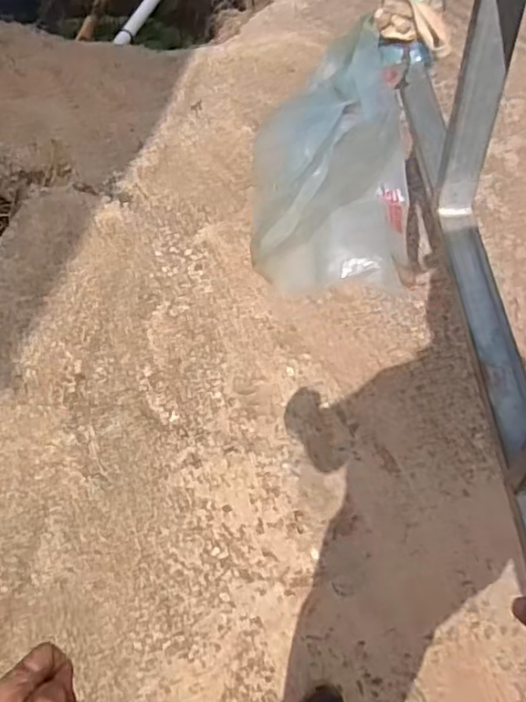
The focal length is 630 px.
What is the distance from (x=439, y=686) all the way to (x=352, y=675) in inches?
6.79

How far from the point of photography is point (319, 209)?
785 millimetres

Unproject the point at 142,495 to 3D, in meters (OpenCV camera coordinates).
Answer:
(-0.275, 0.321, 1.446)

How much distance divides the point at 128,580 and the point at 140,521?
0.125 metres

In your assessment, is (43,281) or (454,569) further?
(43,281)

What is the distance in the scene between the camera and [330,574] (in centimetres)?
141.2

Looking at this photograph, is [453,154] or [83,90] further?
[83,90]

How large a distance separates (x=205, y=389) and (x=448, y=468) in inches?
24.42

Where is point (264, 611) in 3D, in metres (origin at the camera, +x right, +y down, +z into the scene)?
(-0.002, 0.528, 1.355)

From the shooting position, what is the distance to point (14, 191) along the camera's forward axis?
227.9 centimetres

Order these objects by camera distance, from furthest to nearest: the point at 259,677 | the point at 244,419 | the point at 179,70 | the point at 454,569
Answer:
the point at 179,70, the point at 244,419, the point at 454,569, the point at 259,677

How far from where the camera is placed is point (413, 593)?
4.625 feet

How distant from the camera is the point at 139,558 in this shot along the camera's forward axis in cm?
137.1

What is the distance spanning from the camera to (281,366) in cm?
170.2

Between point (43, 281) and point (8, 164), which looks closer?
point (43, 281)

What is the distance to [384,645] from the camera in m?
1.350

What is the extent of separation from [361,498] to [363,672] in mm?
350

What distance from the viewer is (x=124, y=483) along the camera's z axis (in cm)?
145.5

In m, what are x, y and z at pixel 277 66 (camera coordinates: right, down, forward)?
(0.055, -1.180, 2.520)

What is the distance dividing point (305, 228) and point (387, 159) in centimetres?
14.9

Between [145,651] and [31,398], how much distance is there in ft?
2.084

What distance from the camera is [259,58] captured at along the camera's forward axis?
261.8cm

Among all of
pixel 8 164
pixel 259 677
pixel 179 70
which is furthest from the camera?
pixel 179 70
